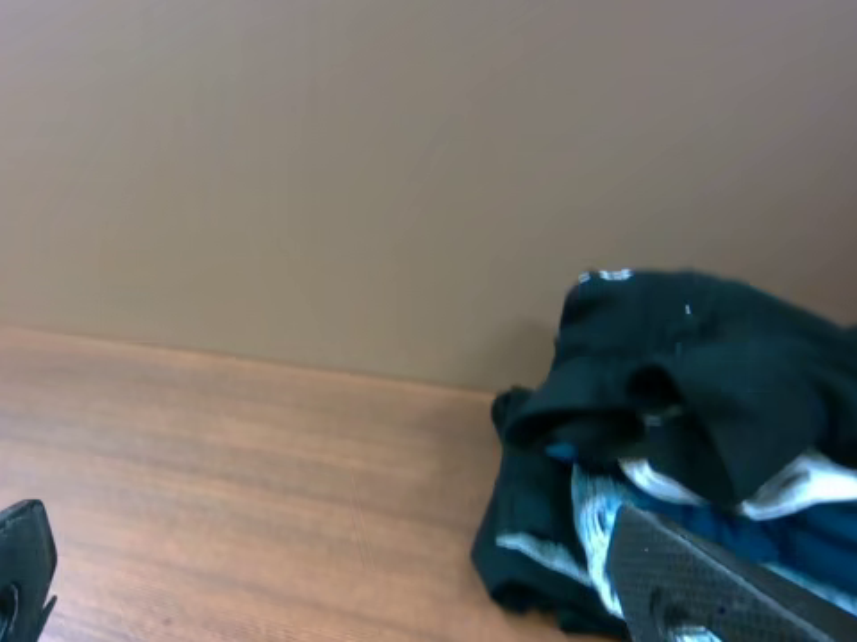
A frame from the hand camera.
remaining TCP advance to the T-shirt near (706, 384) (millimeters):
185
the T-shirt near (706, 384) left-right relation to gripper:
right
